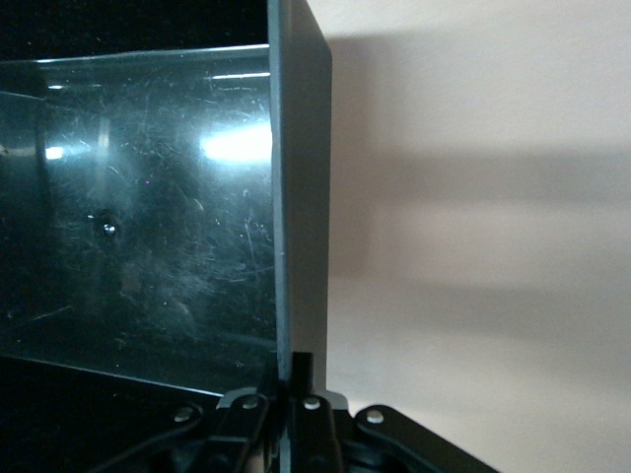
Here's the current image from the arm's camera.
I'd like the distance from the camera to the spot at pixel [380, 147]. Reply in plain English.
The camera depth at the spot at pixel [380, 147] is 23.0 centimeters.
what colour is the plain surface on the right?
it's a pale, off-white colour with a slightly pinkish tint.
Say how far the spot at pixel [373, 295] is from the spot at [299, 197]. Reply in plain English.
A string stretched from the spot at pixel [373, 295] to the spot at [299, 197] would measure 15.1 centimeters.
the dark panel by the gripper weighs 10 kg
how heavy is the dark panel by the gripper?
it weighs 10 kg.
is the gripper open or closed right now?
it looks closed, or very nearly so, with its fingers together around the edge of a panel.
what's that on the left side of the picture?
it's a dark, box-like thing with a shiny, scratched surface.
